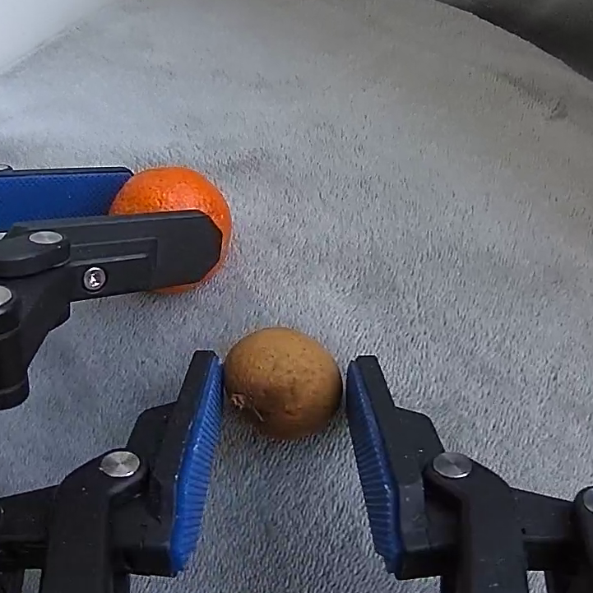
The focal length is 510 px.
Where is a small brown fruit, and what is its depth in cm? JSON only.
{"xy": [284, 394], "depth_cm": 11.2}
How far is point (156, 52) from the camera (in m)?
0.232
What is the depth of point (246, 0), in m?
0.250
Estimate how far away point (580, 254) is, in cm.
14.2
